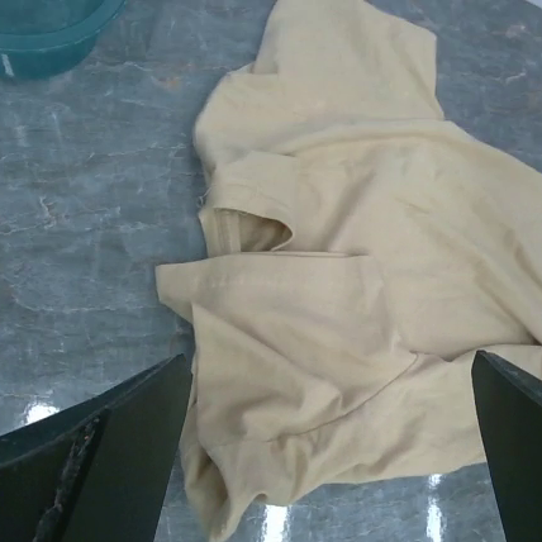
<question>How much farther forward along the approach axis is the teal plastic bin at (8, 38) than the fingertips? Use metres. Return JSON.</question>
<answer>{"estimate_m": 0.212}</answer>
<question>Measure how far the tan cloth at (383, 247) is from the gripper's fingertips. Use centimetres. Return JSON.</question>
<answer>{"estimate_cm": 29.5}</answer>
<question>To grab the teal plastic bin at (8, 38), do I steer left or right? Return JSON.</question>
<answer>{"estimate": "left"}</answer>
